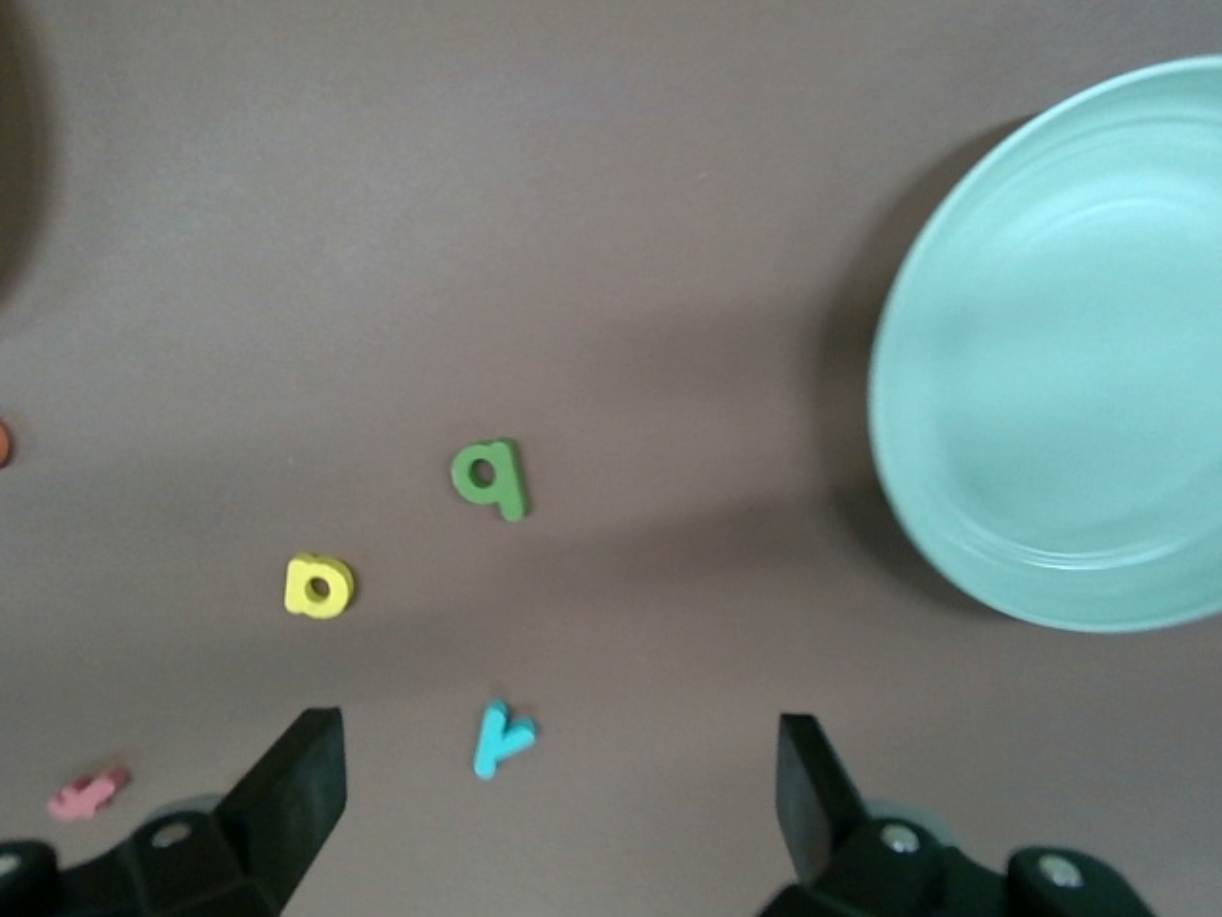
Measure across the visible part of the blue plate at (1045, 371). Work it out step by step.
Actual size ≈ 18.2 cm
Opposite edges: (1045, 113), (1045, 623)
Apparent size = 623 − 113 = 510 px
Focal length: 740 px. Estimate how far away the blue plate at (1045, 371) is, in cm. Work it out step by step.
Depth = focal length × actual size / apparent size = 740 × 18.2 / 510 = 26.4 cm
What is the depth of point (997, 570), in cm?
28.7
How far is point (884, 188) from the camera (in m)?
0.262
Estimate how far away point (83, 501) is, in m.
0.296
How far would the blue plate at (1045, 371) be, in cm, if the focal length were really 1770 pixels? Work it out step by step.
Depth = focal length × actual size / apparent size = 1770 × 18.2 / 510 = 63.2 cm
